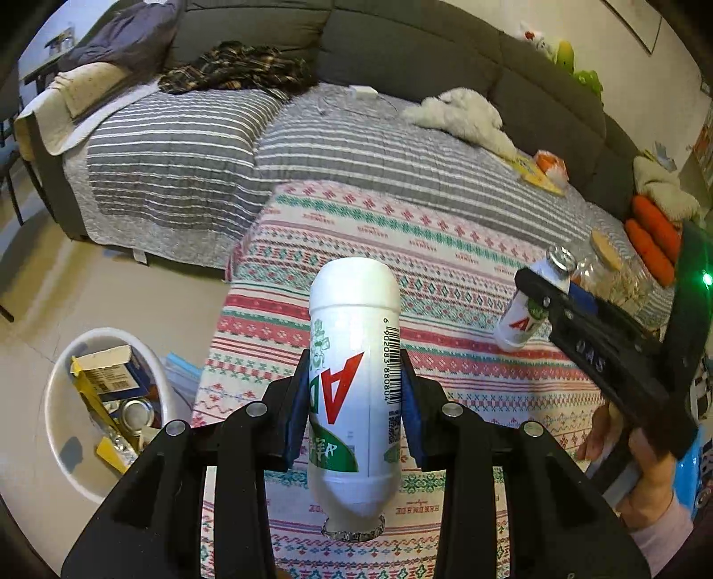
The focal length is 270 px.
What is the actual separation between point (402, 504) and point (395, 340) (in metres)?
0.175

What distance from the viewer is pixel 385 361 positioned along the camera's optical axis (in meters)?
0.099

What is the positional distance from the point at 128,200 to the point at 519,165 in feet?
3.013

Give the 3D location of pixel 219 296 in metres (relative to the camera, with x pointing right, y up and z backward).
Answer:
(-0.326, -0.013, -0.596)

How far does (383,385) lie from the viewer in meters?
0.096

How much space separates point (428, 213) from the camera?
15.39 inches

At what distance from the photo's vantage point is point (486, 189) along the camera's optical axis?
0.423 m

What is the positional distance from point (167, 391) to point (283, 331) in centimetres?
12.6

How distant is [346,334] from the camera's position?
3.91 inches

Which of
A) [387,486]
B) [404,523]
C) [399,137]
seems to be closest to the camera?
[387,486]

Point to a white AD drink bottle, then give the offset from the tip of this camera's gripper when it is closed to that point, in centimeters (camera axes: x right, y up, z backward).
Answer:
(354, 356), offset (-0.1, 1.1, 3.4)

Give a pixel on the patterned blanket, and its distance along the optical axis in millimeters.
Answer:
(445,267), 350 millimeters

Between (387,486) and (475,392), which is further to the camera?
(475,392)

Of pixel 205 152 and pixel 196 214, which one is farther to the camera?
pixel 196 214

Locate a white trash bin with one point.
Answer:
(57,428)

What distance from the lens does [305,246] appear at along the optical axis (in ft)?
1.016

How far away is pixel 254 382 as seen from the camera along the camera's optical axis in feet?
0.696

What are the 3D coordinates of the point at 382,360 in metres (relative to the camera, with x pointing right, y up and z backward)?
(0.010, -0.025, -0.099)

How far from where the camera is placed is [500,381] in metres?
0.270

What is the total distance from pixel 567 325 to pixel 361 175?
36.0cm
